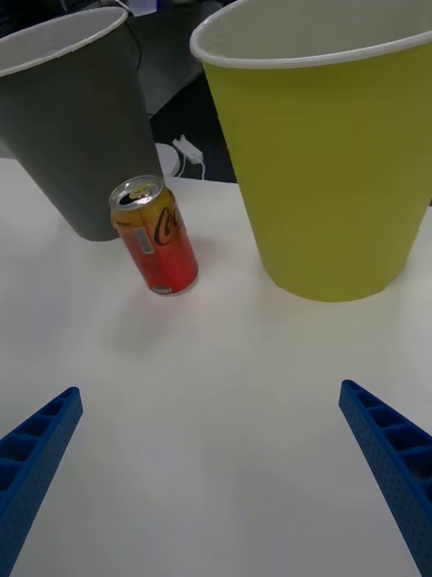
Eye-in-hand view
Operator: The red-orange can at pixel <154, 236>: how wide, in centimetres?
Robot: approximately 6.3 cm
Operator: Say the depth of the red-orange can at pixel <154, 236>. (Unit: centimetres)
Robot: approximately 33.8 cm
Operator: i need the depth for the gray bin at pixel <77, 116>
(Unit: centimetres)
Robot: approximately 37.4 cm
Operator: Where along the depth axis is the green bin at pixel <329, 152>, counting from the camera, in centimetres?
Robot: approximately 22.4 cm
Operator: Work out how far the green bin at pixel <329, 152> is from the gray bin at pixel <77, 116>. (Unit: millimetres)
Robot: approximately 282 mm
